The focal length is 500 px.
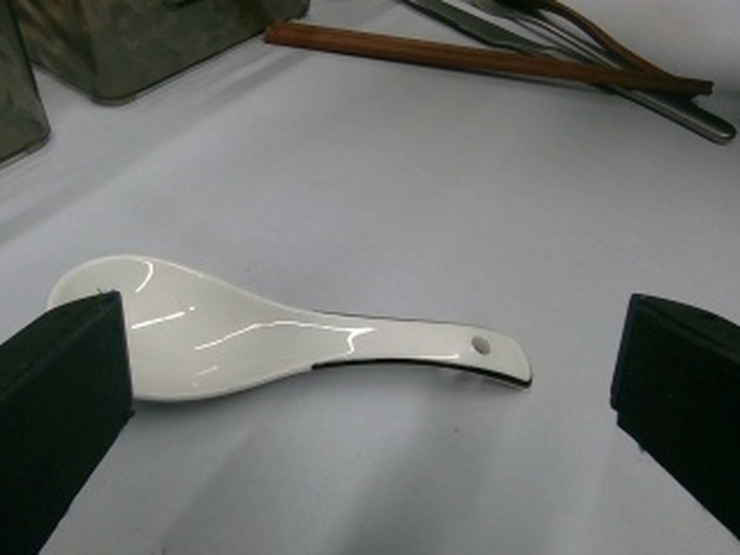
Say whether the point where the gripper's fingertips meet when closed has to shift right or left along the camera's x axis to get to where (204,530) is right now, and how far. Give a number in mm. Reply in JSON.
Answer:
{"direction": "left", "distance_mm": 38}

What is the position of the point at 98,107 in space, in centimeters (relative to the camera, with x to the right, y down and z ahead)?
(-11.3, -7.1, 19.8)

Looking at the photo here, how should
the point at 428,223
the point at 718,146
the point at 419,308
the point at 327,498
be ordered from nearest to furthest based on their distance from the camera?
1. the point at 327,498
2. the point at 419,308
3. the point at 428,223
4. the point at 718,146

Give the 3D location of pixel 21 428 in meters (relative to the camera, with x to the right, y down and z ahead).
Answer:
(-0.043, 0.019, 0.058)

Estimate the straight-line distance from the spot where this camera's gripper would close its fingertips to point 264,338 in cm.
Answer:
3.6

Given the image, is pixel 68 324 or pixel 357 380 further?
pixel 357 380

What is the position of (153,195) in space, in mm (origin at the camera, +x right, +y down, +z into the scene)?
(-77, -29, 172)

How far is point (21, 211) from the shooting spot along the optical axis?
15.6 centimetres

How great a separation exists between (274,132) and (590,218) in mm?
136

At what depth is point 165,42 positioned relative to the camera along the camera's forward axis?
20.5 cm

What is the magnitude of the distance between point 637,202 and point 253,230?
0.167 metres

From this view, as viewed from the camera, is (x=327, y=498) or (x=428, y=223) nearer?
(x=327, y=498)

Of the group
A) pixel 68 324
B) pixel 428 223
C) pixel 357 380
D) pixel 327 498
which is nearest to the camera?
pixel 68 324

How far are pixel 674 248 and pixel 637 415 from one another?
0.500ft

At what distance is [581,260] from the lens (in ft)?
0.643

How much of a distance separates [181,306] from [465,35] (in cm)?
25.7

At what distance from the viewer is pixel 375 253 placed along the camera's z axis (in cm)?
17.6

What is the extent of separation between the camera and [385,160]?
0.212 meters

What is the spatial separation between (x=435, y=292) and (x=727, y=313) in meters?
0.110

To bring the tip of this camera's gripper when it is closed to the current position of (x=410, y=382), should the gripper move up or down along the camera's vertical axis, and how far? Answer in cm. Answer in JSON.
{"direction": "down", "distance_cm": 2.4}

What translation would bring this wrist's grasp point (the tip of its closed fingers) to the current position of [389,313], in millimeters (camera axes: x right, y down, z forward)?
(6, 5, 48)

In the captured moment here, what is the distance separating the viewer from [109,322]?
75 millimetres

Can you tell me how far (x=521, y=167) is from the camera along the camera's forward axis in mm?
228

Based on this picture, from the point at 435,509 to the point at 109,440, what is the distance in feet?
0.265

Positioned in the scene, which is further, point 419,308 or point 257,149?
point 257,149

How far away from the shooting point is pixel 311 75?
0.245 m

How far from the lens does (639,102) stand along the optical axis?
28.9cm
